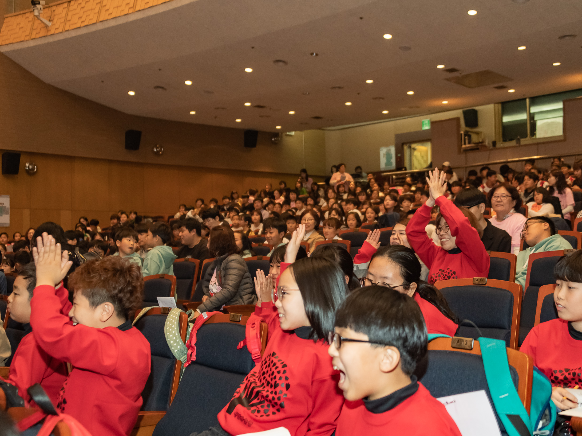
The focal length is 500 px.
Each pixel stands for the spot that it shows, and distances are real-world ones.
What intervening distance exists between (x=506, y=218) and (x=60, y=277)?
11.9 feet

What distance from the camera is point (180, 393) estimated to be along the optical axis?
2.06 m

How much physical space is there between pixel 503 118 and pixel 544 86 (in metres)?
3.48

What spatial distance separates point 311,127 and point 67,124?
6.85 m

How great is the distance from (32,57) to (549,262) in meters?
10.5

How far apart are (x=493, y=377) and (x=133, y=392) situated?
1.25m

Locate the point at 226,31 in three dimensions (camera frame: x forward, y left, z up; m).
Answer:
(8.19, 1.05, 3.04)

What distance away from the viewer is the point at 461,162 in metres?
13.0

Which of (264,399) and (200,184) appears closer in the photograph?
(264,399)

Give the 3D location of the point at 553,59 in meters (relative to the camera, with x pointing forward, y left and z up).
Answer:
(9.54, -5.04, 3.04)

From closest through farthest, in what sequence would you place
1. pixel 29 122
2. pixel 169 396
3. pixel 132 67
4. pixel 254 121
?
pixel 169 396 < pixel 132 67 < pixel 29 122 < pixel 254 121

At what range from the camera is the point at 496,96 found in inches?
487

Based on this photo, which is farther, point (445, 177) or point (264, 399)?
point (445, 177)

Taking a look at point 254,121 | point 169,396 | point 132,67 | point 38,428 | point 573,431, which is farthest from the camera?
point 254,121

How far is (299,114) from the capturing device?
13.8m

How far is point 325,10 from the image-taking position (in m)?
7.48

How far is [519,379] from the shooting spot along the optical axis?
54.4 inches

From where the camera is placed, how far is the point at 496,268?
10.2 ft

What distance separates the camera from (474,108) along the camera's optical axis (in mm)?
15346

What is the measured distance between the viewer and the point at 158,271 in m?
4.85

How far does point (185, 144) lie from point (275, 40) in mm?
6950

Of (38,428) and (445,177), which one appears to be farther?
(445,177)

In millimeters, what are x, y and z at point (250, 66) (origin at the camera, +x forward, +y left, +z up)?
(9705, 787, 2924)
